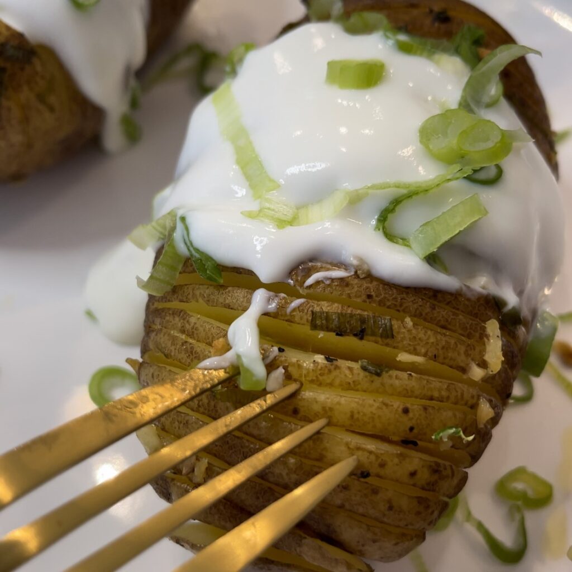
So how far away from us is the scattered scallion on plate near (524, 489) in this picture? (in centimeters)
Looks like 14.8 cm.
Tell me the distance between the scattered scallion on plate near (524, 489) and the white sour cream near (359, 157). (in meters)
Close to 0.059 m.
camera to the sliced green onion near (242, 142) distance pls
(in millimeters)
140 mm.
